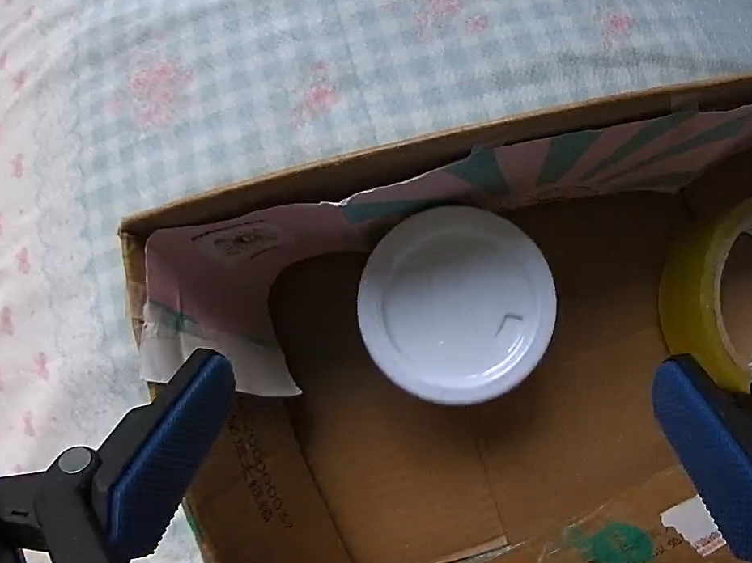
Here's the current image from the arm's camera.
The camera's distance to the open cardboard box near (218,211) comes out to 12.5 centimetres.
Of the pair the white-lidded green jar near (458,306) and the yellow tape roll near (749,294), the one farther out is the yellow tape roll.
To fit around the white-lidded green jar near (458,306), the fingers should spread 6.7 centimetres.
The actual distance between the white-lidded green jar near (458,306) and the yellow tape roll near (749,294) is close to 16.4 centimetres.
